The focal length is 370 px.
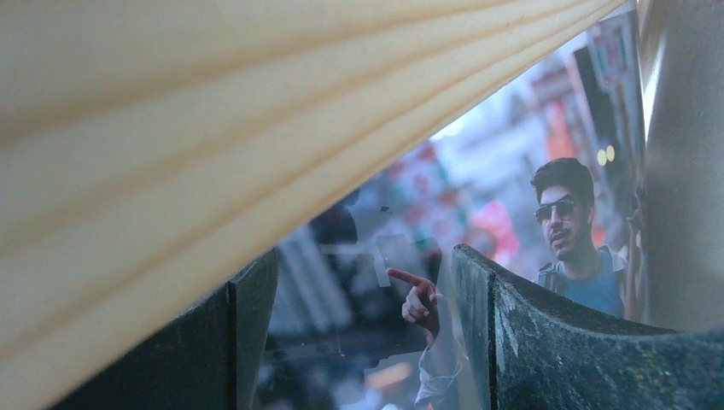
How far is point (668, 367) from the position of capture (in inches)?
1.83

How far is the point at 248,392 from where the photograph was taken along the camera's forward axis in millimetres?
113

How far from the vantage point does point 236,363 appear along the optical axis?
3.98 inches

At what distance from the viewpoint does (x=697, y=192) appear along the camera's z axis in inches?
9.92

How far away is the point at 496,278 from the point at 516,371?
0.96 inches

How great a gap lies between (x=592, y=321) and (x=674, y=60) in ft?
0.922

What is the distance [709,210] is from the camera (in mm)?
247

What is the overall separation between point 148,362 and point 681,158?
1.091 feet

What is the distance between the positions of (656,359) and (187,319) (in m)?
0.079

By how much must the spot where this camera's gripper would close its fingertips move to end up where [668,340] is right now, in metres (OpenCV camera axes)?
(0.037, 0.000, -0.106)

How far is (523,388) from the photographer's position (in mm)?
81

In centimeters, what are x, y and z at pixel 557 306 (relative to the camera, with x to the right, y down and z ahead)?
(4.2, 2.1, 8.3)

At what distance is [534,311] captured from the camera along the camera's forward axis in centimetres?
7.8

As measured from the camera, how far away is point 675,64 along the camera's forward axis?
25.4 centimetres

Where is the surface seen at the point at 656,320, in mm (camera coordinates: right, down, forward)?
(236, 90, 300)

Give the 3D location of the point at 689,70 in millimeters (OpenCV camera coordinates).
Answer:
(215, -94, 246)

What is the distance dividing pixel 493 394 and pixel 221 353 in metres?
0.073

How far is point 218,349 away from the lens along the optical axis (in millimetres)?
90

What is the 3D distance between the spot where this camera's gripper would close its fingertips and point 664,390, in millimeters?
110
